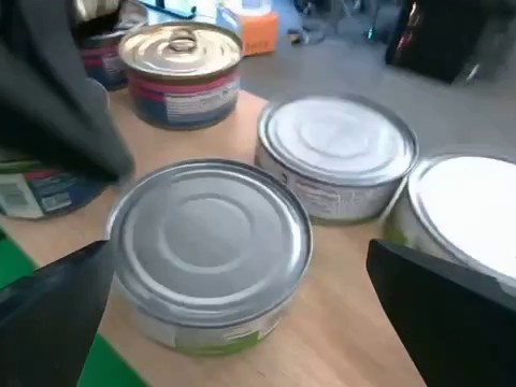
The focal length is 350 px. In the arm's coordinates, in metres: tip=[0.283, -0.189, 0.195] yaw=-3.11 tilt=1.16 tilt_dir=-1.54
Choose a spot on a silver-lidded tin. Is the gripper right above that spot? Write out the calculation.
Silver-lidded tin: at (211, 247)
Spot straight below the gripper: (242, 285)
Error right in the image ≈ -0.012 m
Error up in the image ≈ 0.015 m
Image right, in the arm's axes = (cos(yaw), sin(yaw)) = (cos(-3.11), sin(-3.11)) = (-1.000, -0.032)
Image up, in the arm's axes = (-sin(yaw), cos(yaw)) = (0.032, -1.000)
Move = error right · image right + error up · image up = -0.012 · (-1.000, -0.032) + 0.015 · (0.032, -1.000) = (0.012, -0.015) m
Goal = tip + move = (0.283, -0.189) + (0.012, -0.015) = (0.295, -0.204) m
Length of the move = √(0.012² + (-0.015)²) = 0.019 m
Lined up (within 0.02 m)? 0.019 < 0.02, so yes
